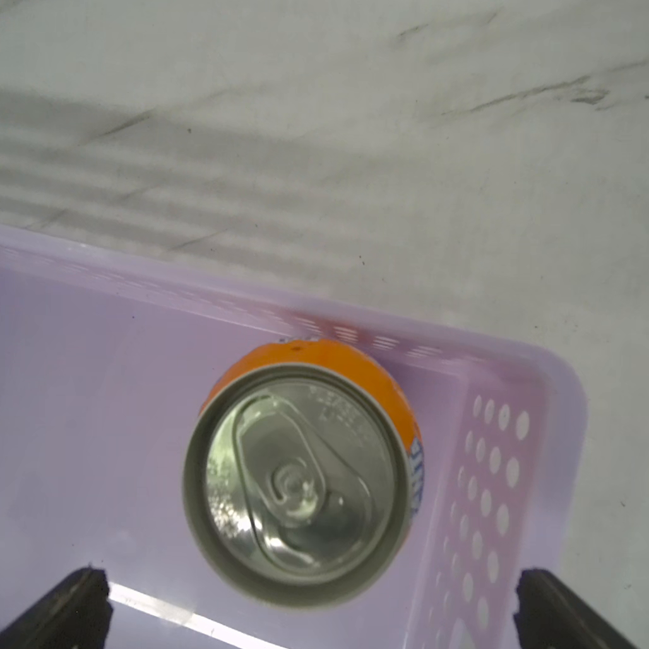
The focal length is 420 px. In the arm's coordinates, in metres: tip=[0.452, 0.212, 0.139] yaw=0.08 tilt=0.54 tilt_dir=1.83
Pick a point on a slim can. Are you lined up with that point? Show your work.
Slim can: at (305, 459)
Spot straight below the gripper: (317, 582)
Offset right in the picture ≈ -0.003 m
Offset up in the picture ≈ 0.027 m
Picture right, in the arm's axes = (cos(yaw), sin(yaw)) = (cos(0.08), sin(0.08)) = (0.997, 0.080)
Picture up, in the arm's axes = (-sin(yaw), cos(yaw)) = (-0.080, 0.997)
Move = offset right × picture right + offset up × picture up = -0.003 × (0.997, 0.080) + 0.027 × (-0.080, 0.997) = (-0.005, 0.027) m
Goal = tip + move = (0.452, 0.212) + (-0.005, 0.027) = (0.447, 0.239) m
Length of the move = √((-0.005)² + 0.027²) = 0.027 m
Lined up (within 0.02 m)? 0.027 ≥ 0.02, so no
